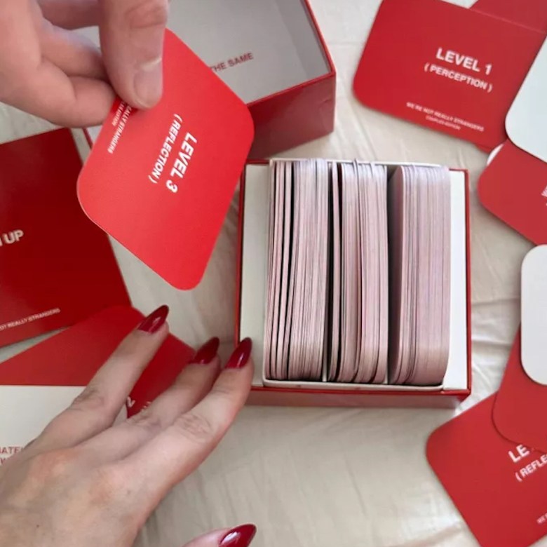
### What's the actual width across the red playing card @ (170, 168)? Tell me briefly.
A gripper closing on the red playing card @ (170, 168) needs an opening of about 5.7 centimeters.

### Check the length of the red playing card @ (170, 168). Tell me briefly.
The true length of the red playing card @ (170, 168), not its pixel size, is 8.2 centimeters.

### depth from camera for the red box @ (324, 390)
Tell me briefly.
Seen from the camera, the red box @ (324, 390) lies at a depth of 44.7 centimeters.

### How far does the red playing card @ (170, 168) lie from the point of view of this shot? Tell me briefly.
The distance between the lens and the red playing card @ (170, 168) is 37.9 centimeters.

